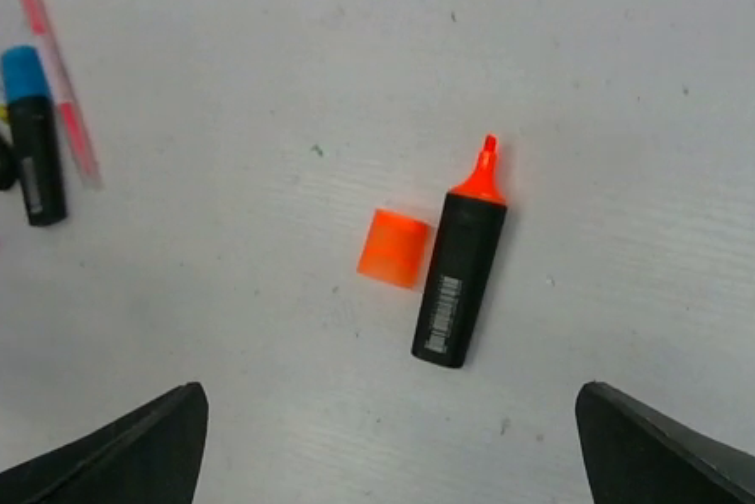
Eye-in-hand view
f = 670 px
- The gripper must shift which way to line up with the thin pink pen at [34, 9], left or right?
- Compared with the jaws, the thin pink pen at [34, 9] is off to the left.
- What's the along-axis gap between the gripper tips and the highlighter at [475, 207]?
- In the pointing direction, the distance still to close between the jaws and the highlighter at [475, 207] is 4.9 in.
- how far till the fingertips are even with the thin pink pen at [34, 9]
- The approach-axis offset between the TCP and the thin pink pen at [34, 9] is 12.1 in.
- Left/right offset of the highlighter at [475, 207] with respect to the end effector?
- The side offset from the fingertips to the highlighter at [475, 207] works out to 1.3 in right.
